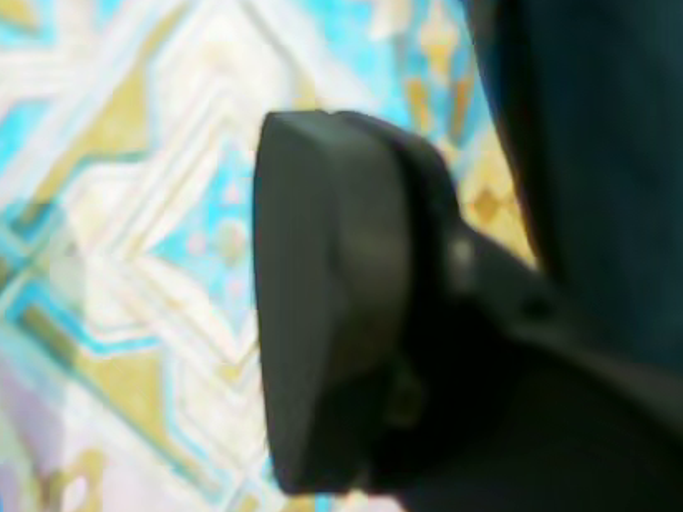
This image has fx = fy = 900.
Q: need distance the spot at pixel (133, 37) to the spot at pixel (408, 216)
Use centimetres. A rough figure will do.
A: I get 10 cm.
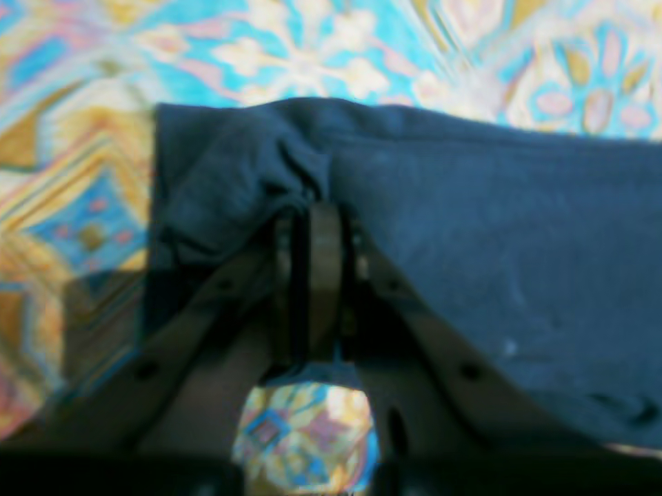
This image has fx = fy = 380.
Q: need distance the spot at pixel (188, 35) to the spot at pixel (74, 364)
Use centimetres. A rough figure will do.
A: I get 11 cm.
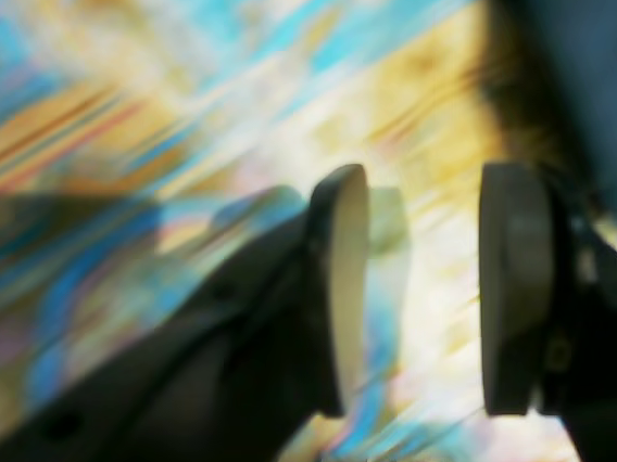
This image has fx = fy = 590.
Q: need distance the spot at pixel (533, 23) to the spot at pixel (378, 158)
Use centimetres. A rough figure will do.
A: I get 6 cm.
